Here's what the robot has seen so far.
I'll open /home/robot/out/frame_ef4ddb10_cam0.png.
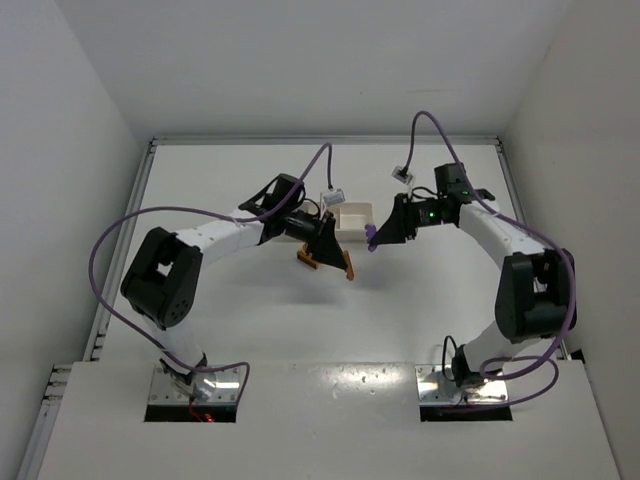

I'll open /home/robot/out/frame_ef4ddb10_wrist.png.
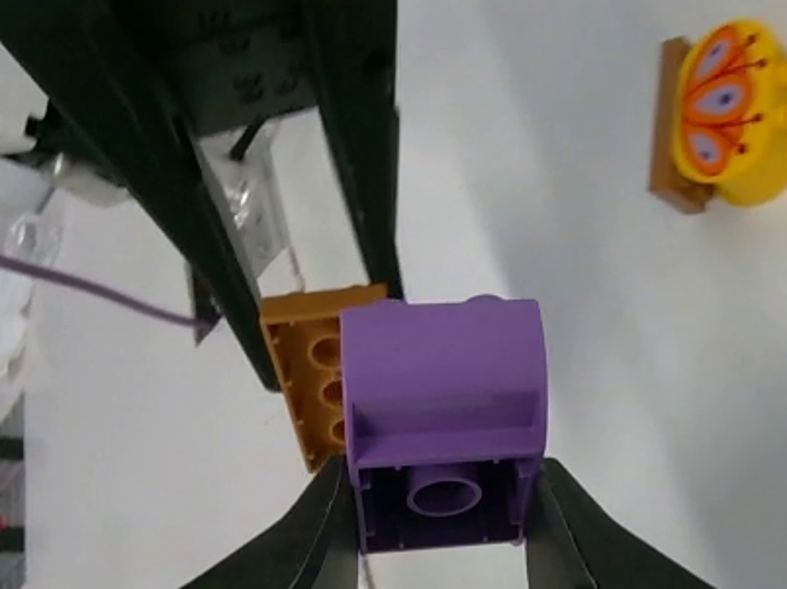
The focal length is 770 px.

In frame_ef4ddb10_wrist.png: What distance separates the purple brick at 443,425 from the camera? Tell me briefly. About 12.0 cm.
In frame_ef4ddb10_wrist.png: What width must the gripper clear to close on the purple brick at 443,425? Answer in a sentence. It measures about 3.1 cm.
